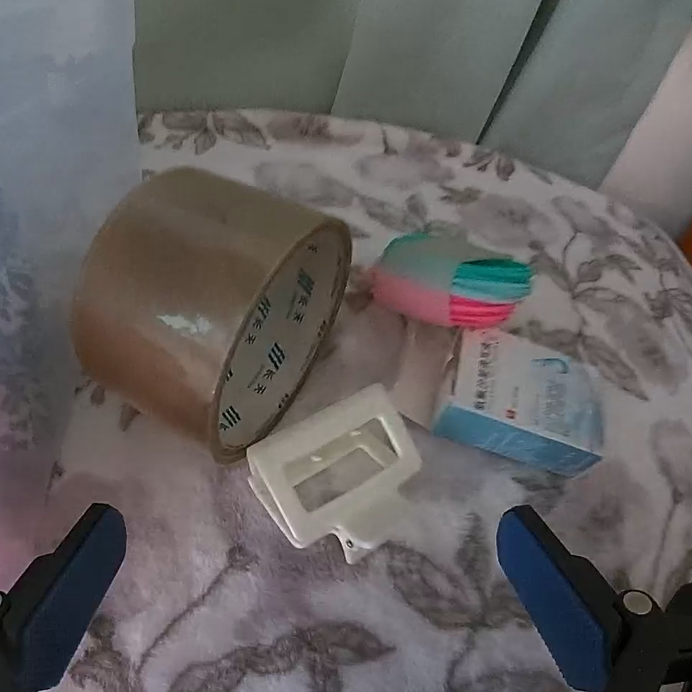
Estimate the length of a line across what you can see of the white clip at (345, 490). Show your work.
Physical size ≈ 4.7 cm
Opposite edges: (308, 417), (375, 547)
Size in pixels = √((375 − 308)² + (547 − 417)²) = 146 px
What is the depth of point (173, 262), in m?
0.106
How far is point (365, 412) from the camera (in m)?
0.145
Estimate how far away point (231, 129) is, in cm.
27.5
